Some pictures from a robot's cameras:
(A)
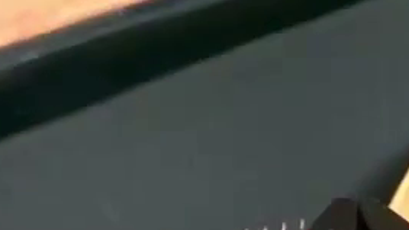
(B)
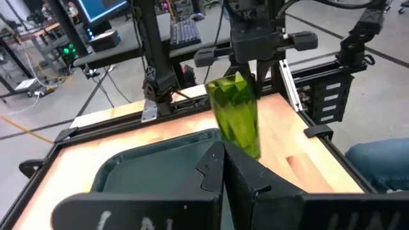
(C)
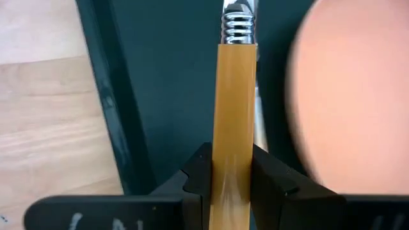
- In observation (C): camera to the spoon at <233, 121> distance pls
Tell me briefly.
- I'd estimate 8.0cm.
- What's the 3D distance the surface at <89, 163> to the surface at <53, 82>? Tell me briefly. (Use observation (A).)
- It comes to 2.9cm.
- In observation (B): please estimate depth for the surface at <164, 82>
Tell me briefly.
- The surface at <164, 82> sits about 57.4cm away.
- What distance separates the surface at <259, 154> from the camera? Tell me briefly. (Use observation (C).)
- Approximately 8.5cm.
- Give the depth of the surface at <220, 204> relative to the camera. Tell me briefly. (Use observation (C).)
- It's roughly 8.1cm from the lens.
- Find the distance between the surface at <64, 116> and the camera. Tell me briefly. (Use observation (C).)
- It's 15.1cm away.
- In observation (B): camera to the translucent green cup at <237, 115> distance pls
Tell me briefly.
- Its depth is about 33.5cm.
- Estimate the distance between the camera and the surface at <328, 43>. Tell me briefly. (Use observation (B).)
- Approximately 261.9cm.
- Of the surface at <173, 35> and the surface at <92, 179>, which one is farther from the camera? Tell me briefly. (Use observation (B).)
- The farther one is the surface at <173, 35>.
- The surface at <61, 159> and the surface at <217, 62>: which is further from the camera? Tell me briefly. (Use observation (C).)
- The more distant is the surface at <61, 159>.
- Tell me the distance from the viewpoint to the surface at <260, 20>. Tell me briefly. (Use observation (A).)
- About 19.5cm.
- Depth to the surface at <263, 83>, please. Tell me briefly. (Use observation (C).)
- It's about 18.7cm away.
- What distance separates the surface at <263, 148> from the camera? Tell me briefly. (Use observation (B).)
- Its depth is about 48.4cm.
